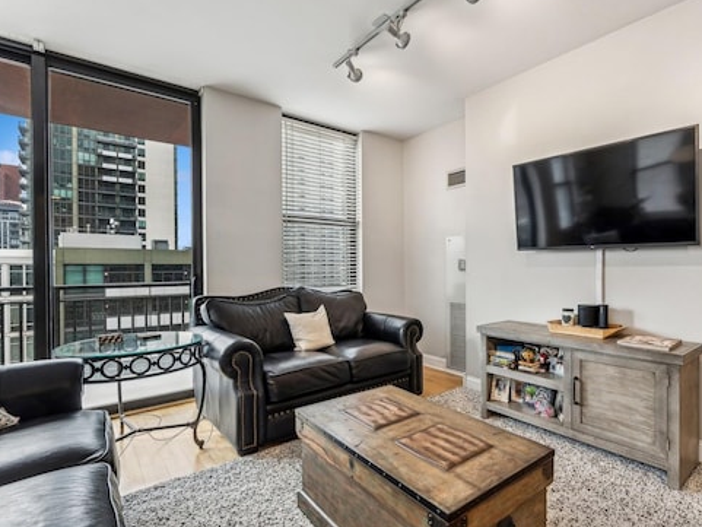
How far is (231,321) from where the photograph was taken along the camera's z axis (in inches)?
121

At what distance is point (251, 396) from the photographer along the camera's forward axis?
244 cm

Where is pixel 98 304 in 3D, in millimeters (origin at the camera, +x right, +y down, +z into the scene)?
(-2043, 340, 3485)

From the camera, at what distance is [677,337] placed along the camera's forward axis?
2.13m

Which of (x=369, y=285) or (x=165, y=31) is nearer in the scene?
(x=165, y=31)

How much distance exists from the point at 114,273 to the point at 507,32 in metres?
3.52

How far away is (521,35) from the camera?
251 centimetres

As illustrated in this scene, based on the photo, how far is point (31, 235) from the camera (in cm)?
304

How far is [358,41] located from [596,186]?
1.87 meters

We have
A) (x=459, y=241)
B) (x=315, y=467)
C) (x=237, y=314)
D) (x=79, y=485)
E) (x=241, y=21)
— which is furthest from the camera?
(x=459, y=241)

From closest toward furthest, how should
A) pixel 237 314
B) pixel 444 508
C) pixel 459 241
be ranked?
pixel 444 508 < pixel 237 314 < pixel 459 241

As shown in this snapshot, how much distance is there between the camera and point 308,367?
8.63ft

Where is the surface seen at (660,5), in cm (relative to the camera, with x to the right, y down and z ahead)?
(185, -155, 216)

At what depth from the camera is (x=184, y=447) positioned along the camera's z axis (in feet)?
8.57

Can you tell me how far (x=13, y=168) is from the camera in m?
3.11

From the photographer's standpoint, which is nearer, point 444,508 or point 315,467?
point 444,508

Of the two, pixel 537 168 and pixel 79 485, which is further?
pixel 537 168

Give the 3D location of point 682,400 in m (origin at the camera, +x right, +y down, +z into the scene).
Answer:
(1.70, 0.70, 1.81)

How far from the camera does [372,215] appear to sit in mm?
4546

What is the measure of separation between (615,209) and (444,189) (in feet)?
6.72

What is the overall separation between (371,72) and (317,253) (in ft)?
6.36

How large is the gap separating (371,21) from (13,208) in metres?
2.82

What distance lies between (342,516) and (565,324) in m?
1.83
